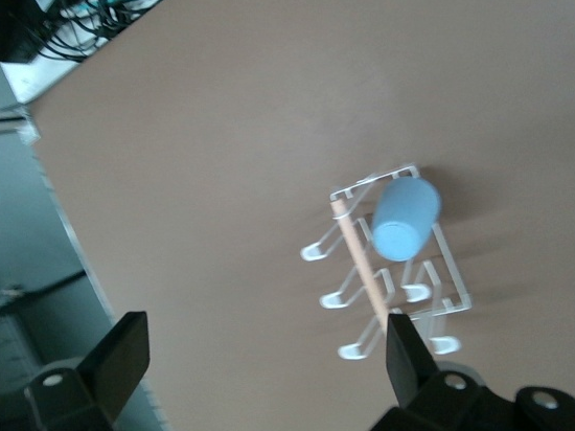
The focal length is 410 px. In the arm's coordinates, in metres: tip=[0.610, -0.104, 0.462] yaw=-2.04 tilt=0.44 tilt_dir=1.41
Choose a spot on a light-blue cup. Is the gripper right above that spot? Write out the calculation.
Light-blue cup: pixel (409, 205)
Spot straight below the gripper: (420, 160)
Offset right in the picture ≈ 0.006 m (measured in the arm's xy plane; from this camera angle, the point appears left of the landing spot)
Offset up in the picture ≈ -0.032 m
Picture right, in the arm's axes = (cos(yaw), sin(yaw)) = (cos(-2.04), sin(-2.04)) = (-0.452, -0.892)
Picture up, in the arm's axes = (-sin(yaw), cos(yaw)) = (0.892, -0.452)
Move = offset right × picture right + offset up × picture up = 0.006 × (-0.452, -0.892) + (-0.032) × (0.892, -0.452) = (-0.031, 0.009) m
Target = tip + move = (0.610, -0.104) + (-0.031, 0.009) = (0.579, -0.095) m
Length of the move = √((-0.031)² + 0.009²) = 0.032 m
Lined up (within 0.02 m)? 0.032 ≥ 0.02, so no
